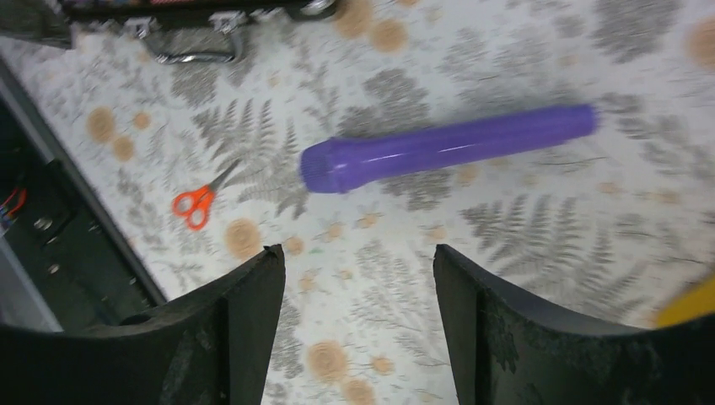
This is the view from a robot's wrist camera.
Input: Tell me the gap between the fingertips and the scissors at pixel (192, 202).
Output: 290 mm
